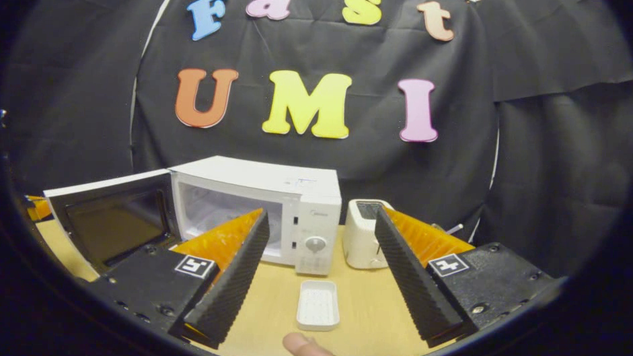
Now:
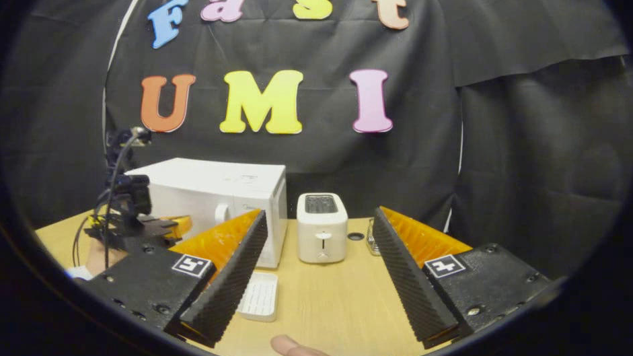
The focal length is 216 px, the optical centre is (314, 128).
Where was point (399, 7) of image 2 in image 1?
[444, 19]
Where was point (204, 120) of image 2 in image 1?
[245, 118]
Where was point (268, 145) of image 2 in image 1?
[313, 148]
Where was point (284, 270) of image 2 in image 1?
[334, 277]
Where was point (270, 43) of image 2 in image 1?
[319, 45]
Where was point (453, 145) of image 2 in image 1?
[488, 158]
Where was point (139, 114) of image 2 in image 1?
[173, 107]
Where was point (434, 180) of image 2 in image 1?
[468, 192]
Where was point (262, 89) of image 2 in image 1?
[309, 91]
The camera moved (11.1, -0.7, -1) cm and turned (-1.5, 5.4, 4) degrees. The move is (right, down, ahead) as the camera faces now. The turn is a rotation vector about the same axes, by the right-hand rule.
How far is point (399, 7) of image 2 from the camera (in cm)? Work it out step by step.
Same point in image 1: (444, 19)
Lens distortion: too large to triangulate
Depth ≈ 92.3 cm
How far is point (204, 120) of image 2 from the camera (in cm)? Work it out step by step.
Same point in image 1: (245, 118)
Lens distortion: too large to triangulate
Depth ≈ 86.4 cm
